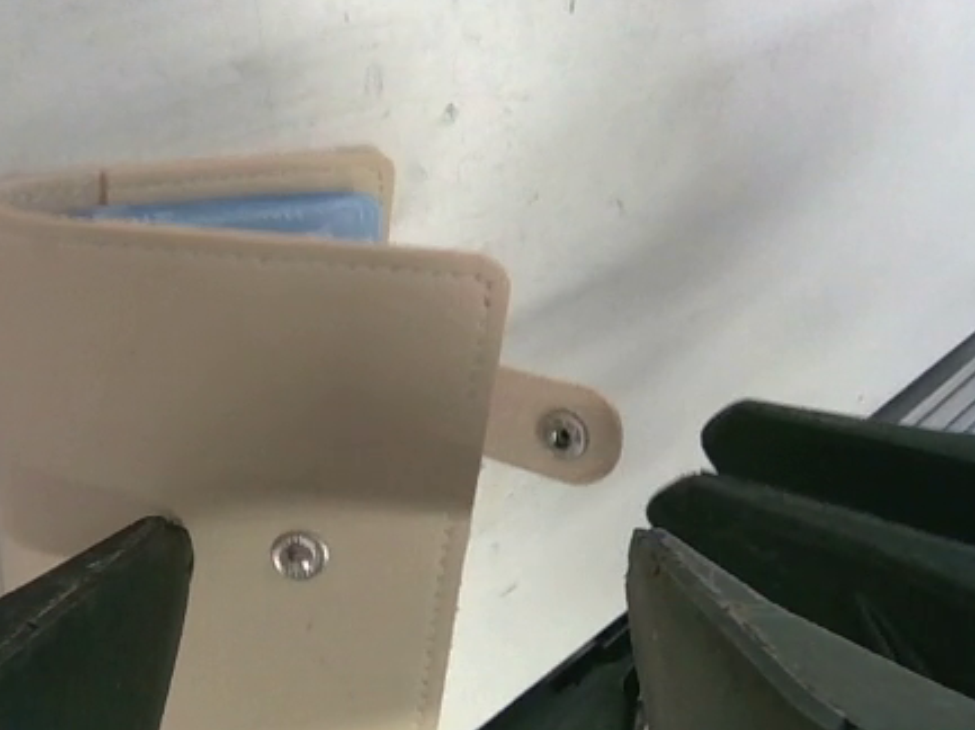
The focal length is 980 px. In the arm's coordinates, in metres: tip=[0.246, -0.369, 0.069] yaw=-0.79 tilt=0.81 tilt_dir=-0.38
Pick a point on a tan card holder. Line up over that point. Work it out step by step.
Tan card holder: at (253, 386)
Going straight down, the gripper lands at: (389, 535)
Error right in the picture ≈ -0.011 m
Error up in the picture ≈ 0.025 m
Picture right, in the arm's axes = (cos(yaw), sin(yaw)) = (cos(-0.79), sin(-0.79)) = (0.704, -0.710)
Picture up, in the arm's axes = (-sin(yaw), cos(yaw)) = (0.710, 0.704)
Move = error right × picture right + error up × picture up = -0.011 × (0.704, -0.710) + 0.025 × (0.710, 0.704) = (0.010, 0.025) m
Target = tip + move = (0.246, -0.369) + (0.010, 0.025) = (0.256, -0.344) m
Distance to move = √(0.010² + 0.025²) = 0.027 m
Lined up before the move (within 0.02 m)? 0.027 ≥ 0.02, so no
